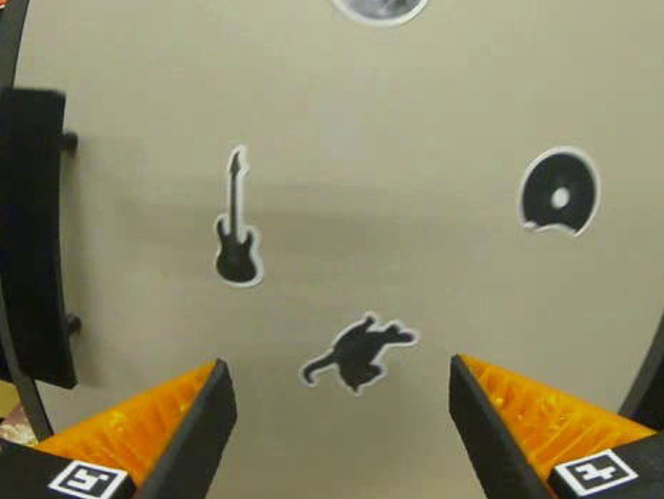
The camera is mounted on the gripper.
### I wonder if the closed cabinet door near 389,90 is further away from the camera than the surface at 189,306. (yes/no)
no

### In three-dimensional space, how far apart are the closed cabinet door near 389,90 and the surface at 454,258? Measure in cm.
8.8 cm

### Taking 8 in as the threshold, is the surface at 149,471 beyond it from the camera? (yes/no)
no

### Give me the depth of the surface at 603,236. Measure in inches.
8.0 in

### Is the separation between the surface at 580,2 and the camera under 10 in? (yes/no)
yes

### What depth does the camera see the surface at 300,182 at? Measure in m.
0.183 m

